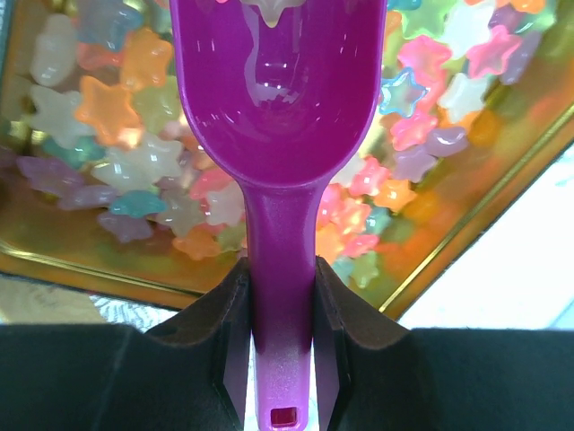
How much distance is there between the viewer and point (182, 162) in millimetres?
149

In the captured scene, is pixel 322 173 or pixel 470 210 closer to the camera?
pixel 322 173

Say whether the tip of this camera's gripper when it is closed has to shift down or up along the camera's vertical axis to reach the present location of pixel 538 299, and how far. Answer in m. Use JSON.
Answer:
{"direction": "down", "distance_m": 0.051}

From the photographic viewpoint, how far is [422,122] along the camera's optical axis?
6.38 inches

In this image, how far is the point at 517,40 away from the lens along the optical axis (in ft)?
0.502

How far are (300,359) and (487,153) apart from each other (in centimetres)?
13.9

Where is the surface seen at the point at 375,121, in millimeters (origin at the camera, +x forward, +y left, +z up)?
(155, -39, 43)

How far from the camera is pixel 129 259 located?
16.4 centimetres

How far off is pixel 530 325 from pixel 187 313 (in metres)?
0.362

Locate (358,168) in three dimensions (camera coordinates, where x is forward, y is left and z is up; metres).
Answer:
(0.168, -0.034, 0.024)

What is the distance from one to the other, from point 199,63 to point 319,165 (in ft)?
0.135

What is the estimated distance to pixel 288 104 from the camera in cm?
10.0

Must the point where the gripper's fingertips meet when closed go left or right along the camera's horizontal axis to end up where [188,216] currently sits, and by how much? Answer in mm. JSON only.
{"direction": "left", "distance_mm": 44}

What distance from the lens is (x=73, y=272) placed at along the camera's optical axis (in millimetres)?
157

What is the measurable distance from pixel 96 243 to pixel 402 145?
0.484 feet

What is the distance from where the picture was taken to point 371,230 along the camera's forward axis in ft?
0.635

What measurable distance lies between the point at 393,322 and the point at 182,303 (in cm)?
12.5

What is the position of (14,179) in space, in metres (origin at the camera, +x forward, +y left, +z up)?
(0.134, 0.105, 0.016)

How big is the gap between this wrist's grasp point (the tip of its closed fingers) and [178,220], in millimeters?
54

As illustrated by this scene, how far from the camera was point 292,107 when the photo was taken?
100 mm

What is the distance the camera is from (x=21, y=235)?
0.471 ft

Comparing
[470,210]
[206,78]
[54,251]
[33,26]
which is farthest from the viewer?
[470,210]

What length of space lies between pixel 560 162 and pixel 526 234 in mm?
57

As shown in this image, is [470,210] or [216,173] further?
[470,210]

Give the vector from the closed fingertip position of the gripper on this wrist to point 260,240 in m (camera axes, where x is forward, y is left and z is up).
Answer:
(-0.042, 0.007, 0.013)

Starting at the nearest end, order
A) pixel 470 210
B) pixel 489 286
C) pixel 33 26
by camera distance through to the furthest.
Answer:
pixel 33 26
pixel 470 210
pixel 489 286

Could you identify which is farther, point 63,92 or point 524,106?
point 524,106
